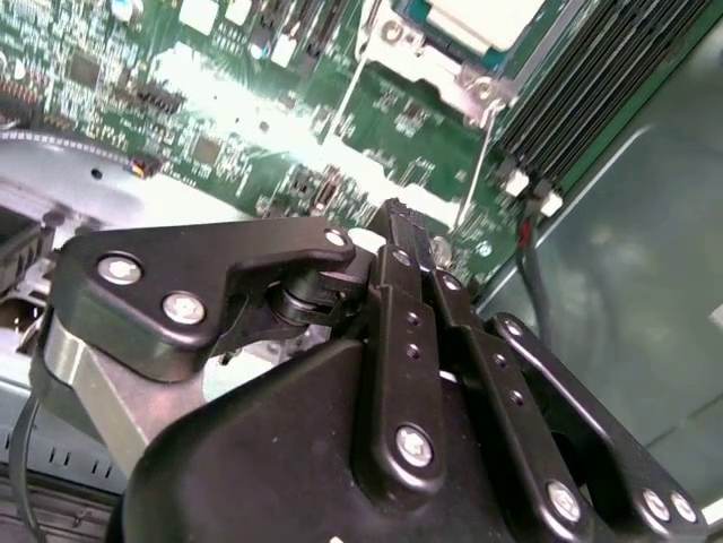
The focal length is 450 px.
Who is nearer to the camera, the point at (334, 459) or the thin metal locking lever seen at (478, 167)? The point at (334, 459) is closest.
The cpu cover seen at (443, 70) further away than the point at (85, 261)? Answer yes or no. Yes
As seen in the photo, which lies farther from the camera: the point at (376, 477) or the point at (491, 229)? I'd go with the point at (491, 229).
